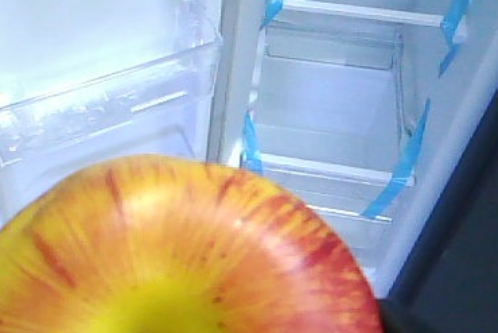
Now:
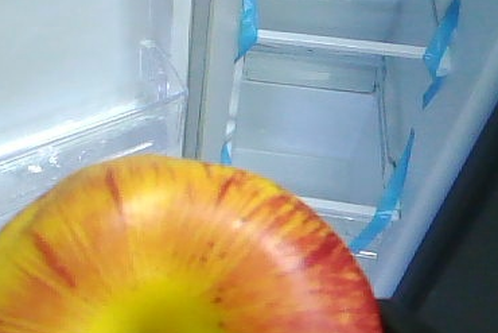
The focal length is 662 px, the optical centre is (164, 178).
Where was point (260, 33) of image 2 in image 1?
[285, 1]
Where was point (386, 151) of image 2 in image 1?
[402, 122]
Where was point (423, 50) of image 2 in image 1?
[440, 18]
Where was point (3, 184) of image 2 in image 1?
[51, 121]
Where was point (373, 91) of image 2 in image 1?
[391, 67]
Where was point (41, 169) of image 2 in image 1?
[85, 109]
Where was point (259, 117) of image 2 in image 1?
[279, 92]
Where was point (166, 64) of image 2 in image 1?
[201, 17]
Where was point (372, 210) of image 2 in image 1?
[388, 176]
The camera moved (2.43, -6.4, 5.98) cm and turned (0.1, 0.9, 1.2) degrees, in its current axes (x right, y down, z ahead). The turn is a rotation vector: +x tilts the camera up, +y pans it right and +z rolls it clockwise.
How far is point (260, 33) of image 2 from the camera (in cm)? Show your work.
Match in image 1: (285, 1)
Lens distortion: small
With the camera's turn undone = (285, 1) rotated by (-0.1, -0.9, -1.2) degrees = (271, 0)
Parallax in y = 0 - 33 = -33 px
Pixels from centre = 0 - 178 = -178 px
Depth = (focal length * move down - pixels from centre * move ahead) / parallax = (662 * (-6.4) - (-178) * 5.98) / (-33) = (-4236.8 - (-1064.44)) / (-33) = -3172.36 / (-33) = 96.1 cm
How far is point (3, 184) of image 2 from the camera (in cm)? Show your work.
Match in image 1: (51, 121)
Lens distortion: small
With the camera's turn undone = (51, 121) rotated by (-0.1, -0.9, -1.2) degrees = (39, 124)
Parallax in y = 124 - 184 = -60 px
Pixels from centre = 124 - 178 = -54 px
Depth = (focal length * move down - pixels from centre * move ahead) / parallax = (662 * (-6.4) - (-54) * 5.98) / (-60) = (-4236.8 - (-322.92)) / (-60) = -3913.88 / (-60) = 65.2 cm
